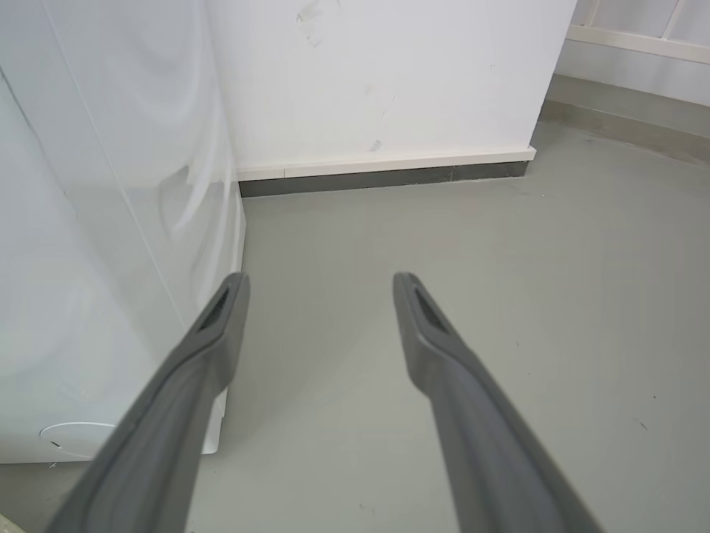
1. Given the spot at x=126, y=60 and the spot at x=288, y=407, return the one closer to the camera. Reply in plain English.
Checking the spot at x=126, y=60 against the spot at x=288, y=407, the one with less depth is the spot at x=126, y=60.
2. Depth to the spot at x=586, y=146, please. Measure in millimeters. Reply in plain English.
By my estimate, the spot at x=586, y=146 is 1073 mm from the camera.
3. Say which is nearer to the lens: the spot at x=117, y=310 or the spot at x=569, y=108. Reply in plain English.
When the spot at x=117, y=310 and the spot at x=569, y=108 are compared by distance to the camera, the closer is the spot at x=117, y=310.
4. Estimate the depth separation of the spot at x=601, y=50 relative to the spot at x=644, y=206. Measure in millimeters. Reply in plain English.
Relative to the spot at x=644, y=206, the spot at x=601, y=50 is further back by 346 mm.
